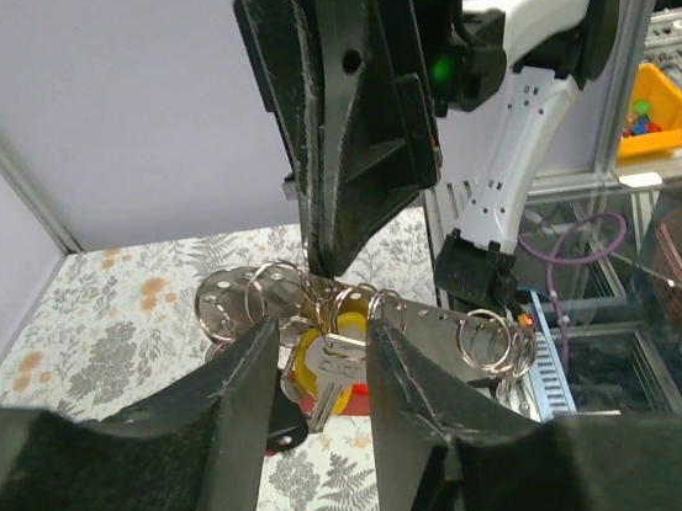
Find out if pixel x=153, y=340 is farther than 60 cm from the camera
a: No
b: Yes
b
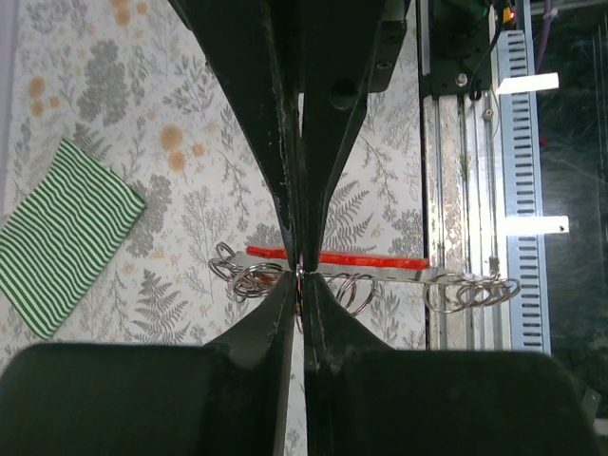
Find out if pixel x=223, y=155 is farther than 20 cm from the camera
a: No
b: Yes
b
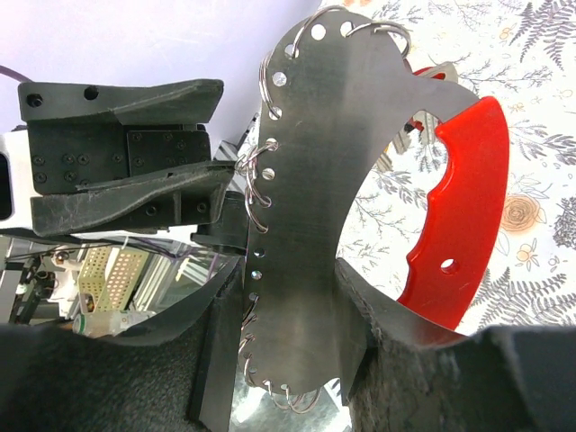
Find out if pixel x=40, y=319 is farther than 50 cm from the camera
a: Yes
b: No
a
